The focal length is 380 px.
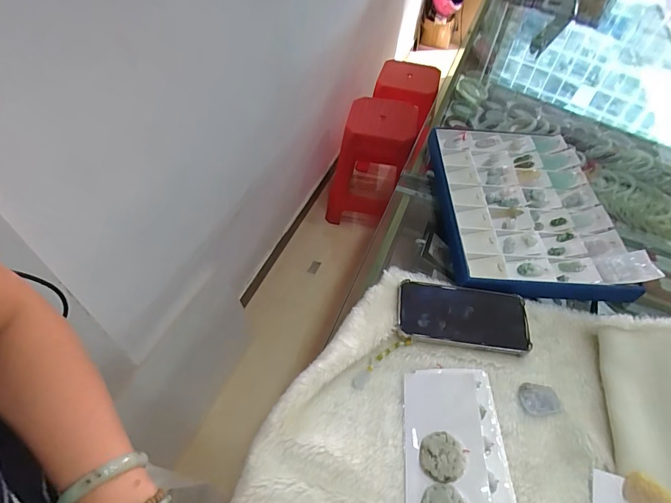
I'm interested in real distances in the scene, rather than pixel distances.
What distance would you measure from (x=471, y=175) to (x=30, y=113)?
0.675m

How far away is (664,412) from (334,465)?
34.7 cm

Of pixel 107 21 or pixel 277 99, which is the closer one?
pixel 107 21

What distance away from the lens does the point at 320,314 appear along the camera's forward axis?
6.148 feet

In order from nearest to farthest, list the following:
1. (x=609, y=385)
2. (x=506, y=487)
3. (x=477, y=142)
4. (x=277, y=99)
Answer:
(x=506, y=487)
(x=609, y=385)
(x=477, y=142)
(x=277, y=99)

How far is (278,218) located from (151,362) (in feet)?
2.552

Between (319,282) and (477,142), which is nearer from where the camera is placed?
(477,142)

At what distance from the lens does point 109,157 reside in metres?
0.644

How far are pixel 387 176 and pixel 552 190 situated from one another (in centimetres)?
145.3

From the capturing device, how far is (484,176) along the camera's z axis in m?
0.653

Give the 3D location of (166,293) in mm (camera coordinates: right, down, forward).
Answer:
(-449, 111, 1024)

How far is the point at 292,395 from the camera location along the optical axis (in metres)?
0.403

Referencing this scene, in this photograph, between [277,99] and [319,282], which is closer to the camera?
[277,99]

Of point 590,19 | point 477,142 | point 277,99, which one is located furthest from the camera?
point 590,19

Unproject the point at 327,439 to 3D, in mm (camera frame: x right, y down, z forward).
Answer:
(-8, 192, 391)

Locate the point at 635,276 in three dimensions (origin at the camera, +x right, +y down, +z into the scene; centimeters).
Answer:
(39.3, 3.2, 50.3)

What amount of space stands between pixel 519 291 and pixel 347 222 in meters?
1.329

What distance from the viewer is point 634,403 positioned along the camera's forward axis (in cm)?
41.8

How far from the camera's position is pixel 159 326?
1026 mm

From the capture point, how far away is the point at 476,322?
480 millimetres

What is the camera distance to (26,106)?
0.535m

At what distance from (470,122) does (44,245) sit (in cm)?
95.0

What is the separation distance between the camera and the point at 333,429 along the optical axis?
0.404m
